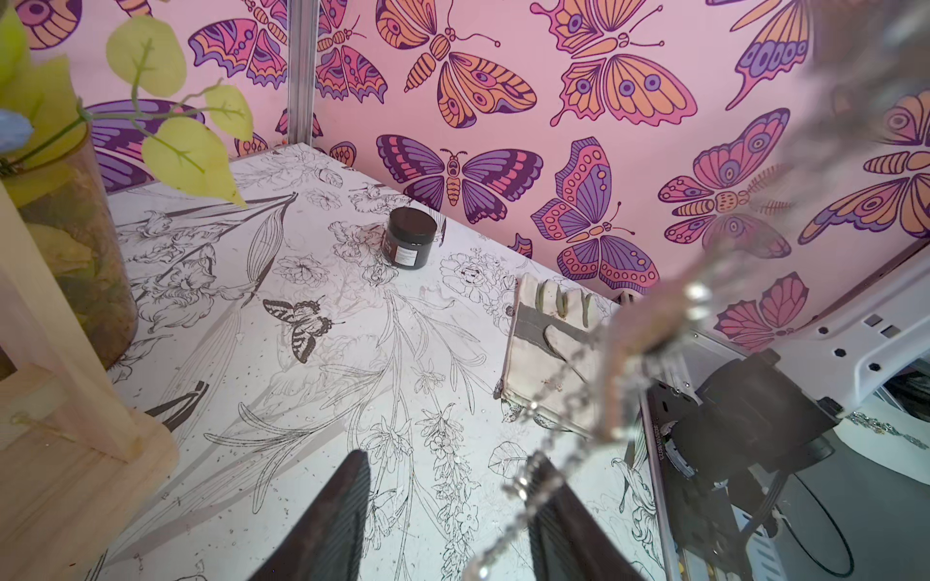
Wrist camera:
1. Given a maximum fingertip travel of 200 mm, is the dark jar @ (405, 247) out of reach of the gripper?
Yes.
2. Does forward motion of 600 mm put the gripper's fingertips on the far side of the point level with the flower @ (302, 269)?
Yes.
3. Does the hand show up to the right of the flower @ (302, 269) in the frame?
Yes.
